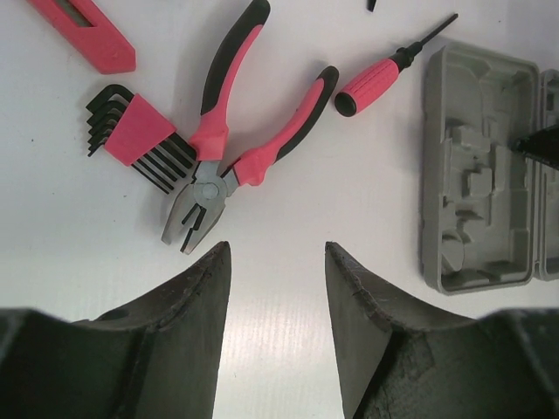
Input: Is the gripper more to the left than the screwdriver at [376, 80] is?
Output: Yes.
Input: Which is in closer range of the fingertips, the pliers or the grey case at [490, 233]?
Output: The pliers.
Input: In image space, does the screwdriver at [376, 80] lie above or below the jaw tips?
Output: Above.
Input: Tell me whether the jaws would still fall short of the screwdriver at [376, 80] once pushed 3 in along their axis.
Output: Yes.
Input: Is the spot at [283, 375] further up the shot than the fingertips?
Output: No.
